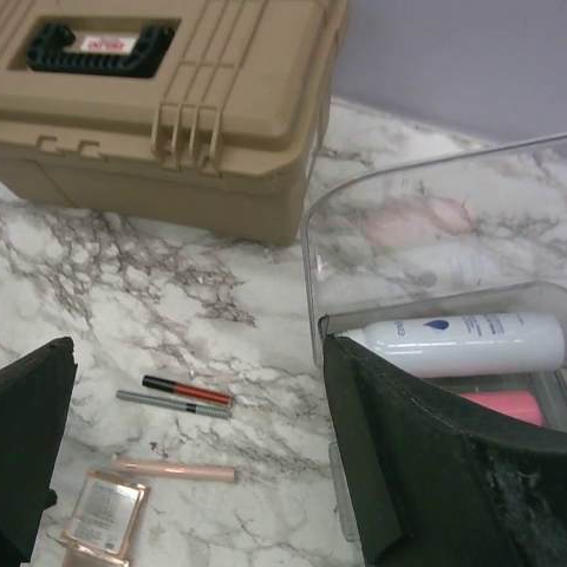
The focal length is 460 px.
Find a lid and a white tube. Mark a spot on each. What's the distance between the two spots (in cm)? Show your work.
Lid: pixel (197, 82), depth ≈ 39.3 cm
White tube: pixel (502, 343), depth ≈ 32.0 cm
Gap across the image ≈ 30.4 cm
Depth gap = 39.3 - 32.0 = 7.3 cm
Distance = sqrt(gap across the image^2 + depth gap^2) = sqrt(30.4^2 + 7.3^2) = 31.3 cm
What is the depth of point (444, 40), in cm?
49.3
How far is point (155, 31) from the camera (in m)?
0.432
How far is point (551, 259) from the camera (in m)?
0.486
